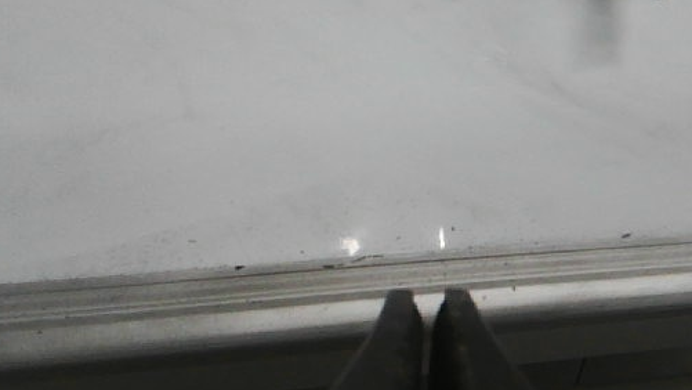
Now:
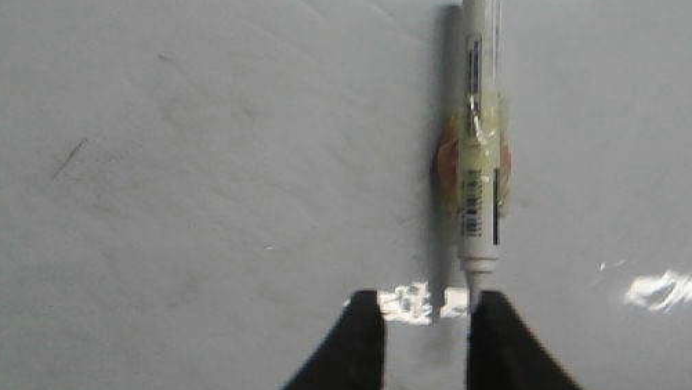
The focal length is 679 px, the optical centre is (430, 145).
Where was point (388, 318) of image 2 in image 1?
[537, 5]
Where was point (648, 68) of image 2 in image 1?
out of view
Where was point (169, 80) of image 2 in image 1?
out of view
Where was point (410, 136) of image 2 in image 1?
out of view
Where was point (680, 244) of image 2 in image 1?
out of view
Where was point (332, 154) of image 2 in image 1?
out of view
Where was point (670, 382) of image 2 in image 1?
out of view
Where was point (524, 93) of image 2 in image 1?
out of view
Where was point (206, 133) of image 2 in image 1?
out of view
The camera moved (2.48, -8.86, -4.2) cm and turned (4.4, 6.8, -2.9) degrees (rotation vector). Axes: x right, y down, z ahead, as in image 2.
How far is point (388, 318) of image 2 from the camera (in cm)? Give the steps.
In image 1: (537, 5)
Lens distortion: small
Corrected for the turn = (537, 5) rotated by (-4.4, -6.8, 2.9) degrees = (460, 63)
Parallax in y = 63 - 318 = -255 px
Pixels from centre = 63 - 145 = -82 px
Depth = (focal length × move down - pixels from centre × move ahead) / parallax = (679 × (-8.86) - (-82) × (-4.2)) / (-255) = (-6015.94 - 344.4) / (-255) = -6360.34 / (-255) = 24.9 cm
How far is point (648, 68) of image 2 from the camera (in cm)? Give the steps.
In image 1: out of view, so can't triangulate
Depth ≈ 30.4 cm
